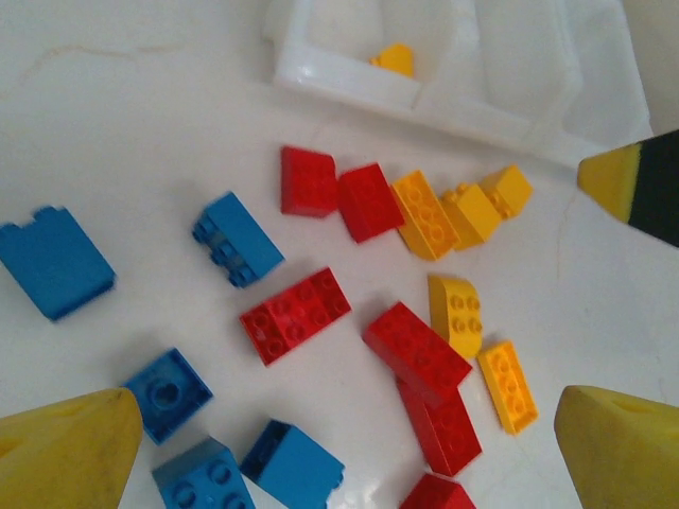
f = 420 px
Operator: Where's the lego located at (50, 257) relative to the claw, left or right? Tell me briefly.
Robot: Going by the photo, left.
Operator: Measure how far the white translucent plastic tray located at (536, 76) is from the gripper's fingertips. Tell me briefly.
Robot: roughly 36.7 centimeters
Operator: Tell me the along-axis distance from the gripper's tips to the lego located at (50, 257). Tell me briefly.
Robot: 8.8 centimeters ahead.
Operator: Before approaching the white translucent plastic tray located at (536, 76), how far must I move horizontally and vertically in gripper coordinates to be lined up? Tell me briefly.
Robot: You'd move 16.7 centimeters right and 5.5 centimeters up.
